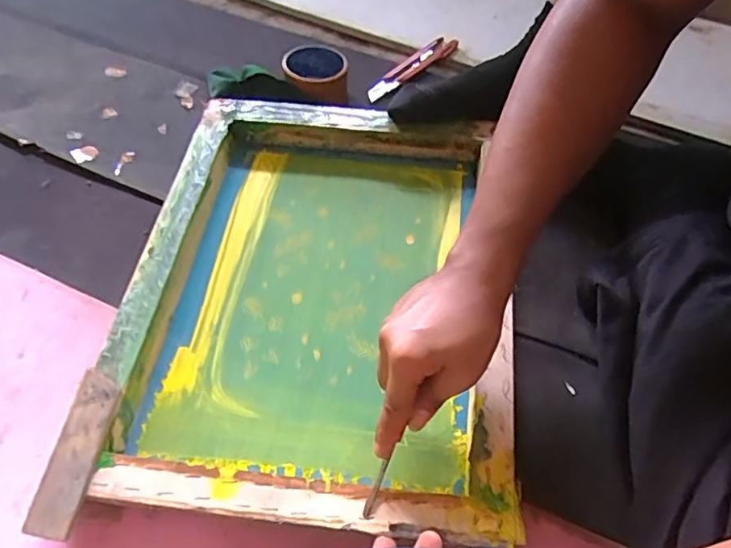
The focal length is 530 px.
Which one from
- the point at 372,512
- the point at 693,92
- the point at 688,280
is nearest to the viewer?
the point at 372,512

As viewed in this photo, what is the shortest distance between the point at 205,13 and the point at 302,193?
15.88 inches

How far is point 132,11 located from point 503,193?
2.319ft

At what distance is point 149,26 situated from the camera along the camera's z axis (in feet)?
2.624

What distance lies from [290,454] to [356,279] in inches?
7.71

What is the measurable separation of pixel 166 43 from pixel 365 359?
580mm

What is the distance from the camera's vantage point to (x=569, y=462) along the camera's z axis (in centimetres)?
46.1

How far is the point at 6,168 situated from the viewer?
662mm

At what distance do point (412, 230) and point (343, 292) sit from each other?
109 mm

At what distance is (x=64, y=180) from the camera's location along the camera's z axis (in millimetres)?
644

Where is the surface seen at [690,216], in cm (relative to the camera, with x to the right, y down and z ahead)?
(32.4, -5.7, 52.5)

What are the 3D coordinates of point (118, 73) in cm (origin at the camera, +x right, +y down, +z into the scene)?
(-33.8, -27.4, 74.6)

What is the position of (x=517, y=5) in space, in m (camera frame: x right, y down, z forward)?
(0.235, -0.411, 0.827)

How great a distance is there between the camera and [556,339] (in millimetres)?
517

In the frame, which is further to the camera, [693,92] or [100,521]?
[693,92]

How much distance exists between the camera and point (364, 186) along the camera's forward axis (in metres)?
0.635

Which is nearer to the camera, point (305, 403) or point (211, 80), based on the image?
point (305, 403)

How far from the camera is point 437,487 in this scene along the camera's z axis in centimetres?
45.0

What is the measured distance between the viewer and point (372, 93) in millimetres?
716

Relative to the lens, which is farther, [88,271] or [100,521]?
[88,271]

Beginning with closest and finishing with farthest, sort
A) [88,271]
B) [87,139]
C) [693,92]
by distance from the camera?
[88,271]
[87,139]
[693,92]

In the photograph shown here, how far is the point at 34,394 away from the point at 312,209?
13.28 inches

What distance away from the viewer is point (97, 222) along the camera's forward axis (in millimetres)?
625
